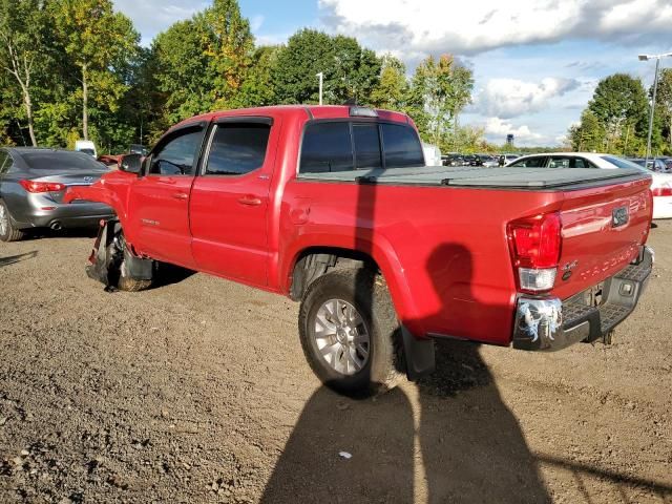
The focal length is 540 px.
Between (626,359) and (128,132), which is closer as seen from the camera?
(626,359)

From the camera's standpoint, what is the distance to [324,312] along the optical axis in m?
3.70

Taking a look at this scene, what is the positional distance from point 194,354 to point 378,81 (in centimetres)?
4907

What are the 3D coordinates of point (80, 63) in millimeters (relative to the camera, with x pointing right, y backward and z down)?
(-17459, -36812, -12870)

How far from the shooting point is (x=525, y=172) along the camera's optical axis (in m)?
3.64

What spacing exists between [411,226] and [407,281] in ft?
1.04

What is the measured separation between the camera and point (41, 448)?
2973mm

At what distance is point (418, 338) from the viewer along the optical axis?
3.14 m

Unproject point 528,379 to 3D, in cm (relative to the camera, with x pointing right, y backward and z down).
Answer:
(141, -394, 93)

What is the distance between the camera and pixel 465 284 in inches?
111

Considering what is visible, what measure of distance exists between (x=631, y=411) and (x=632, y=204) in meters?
1.33

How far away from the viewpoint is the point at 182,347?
4523 mm

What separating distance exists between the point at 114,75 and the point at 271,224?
4102 centimetres

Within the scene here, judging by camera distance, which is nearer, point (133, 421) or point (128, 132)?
point (133, 421)

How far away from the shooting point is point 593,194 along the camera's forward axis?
9.32ft

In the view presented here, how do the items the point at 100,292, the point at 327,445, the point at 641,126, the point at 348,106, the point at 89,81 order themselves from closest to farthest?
the point at 327,445 < the point at 348,106 < the point at 100,292 < the point at 89,81 < the point at 641,126

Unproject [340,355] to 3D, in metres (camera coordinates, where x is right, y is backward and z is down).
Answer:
(0.03, -3.70, 0.71)

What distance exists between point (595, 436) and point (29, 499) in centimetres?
305

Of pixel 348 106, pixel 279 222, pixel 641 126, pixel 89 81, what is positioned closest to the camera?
pixel 279 222

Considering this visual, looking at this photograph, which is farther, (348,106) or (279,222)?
(348,106)

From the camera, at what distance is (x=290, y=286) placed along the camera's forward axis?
4.00 metres

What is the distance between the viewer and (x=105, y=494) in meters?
2.62

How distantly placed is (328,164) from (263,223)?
2.33 feet
